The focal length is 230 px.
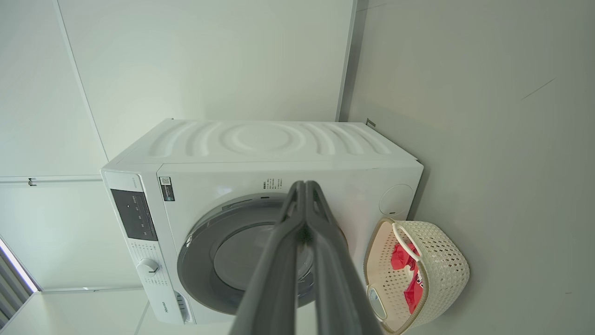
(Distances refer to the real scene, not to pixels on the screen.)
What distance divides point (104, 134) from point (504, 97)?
147.5 cm

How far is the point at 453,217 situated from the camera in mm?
558

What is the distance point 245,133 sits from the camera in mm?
785

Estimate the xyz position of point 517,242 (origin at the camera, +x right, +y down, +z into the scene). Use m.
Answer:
(0.413, 0.107, 0.404)

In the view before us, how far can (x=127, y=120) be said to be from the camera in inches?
41.13

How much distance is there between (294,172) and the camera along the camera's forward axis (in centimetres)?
56.7

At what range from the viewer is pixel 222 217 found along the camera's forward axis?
1.808ft

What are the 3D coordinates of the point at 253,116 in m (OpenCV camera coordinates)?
(-0.210, -0.341, 1.125)

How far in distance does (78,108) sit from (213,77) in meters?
0.595

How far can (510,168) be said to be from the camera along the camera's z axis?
42.5cm

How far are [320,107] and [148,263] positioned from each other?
3.140 feet

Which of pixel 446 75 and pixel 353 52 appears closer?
pixel 446 75

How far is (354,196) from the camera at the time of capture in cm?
60.7

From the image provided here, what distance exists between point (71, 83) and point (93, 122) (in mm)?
173

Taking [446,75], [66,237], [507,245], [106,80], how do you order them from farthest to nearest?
[66,237]
[106,80]
[446,75]
[507,245]

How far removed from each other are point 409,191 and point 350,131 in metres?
0.300

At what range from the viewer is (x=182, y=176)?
0.539m

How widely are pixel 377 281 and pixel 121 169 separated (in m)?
0.786

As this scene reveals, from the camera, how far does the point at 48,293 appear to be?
1337 mm

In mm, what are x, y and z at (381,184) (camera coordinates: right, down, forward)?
(229, -1, 605)

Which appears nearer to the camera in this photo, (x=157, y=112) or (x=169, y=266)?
(x=169, y=266)

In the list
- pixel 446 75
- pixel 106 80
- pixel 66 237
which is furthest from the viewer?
pixel 66 237

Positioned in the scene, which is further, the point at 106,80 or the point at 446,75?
the point at 106,80
